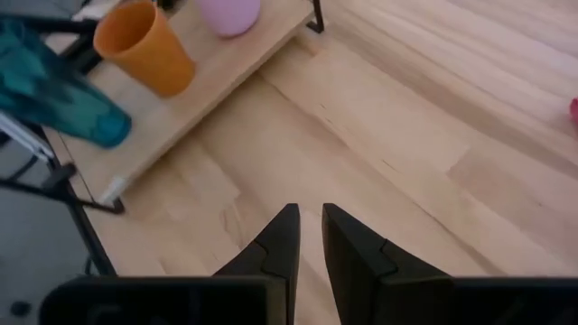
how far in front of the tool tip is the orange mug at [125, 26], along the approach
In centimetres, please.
31.9 centimetres.
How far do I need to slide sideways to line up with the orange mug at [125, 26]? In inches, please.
8.7 inches left.
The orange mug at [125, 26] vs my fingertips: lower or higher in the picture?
Higher.
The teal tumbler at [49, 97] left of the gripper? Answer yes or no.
Yes.
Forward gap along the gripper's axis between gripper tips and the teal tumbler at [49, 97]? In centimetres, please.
22.0 centimetres.
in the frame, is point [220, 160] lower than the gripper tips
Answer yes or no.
No.
